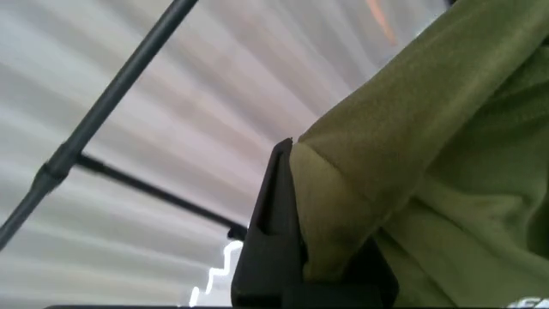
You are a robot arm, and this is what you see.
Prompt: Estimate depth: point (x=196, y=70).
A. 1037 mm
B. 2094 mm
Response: A

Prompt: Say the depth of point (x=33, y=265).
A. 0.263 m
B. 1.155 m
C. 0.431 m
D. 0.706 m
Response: B

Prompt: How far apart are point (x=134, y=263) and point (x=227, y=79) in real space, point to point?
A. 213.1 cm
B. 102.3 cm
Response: B

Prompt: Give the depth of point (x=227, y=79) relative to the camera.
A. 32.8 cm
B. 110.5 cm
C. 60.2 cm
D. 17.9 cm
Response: B

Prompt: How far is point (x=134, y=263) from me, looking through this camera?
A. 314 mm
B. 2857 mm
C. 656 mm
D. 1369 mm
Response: D

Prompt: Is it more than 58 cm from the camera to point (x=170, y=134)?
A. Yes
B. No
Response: A

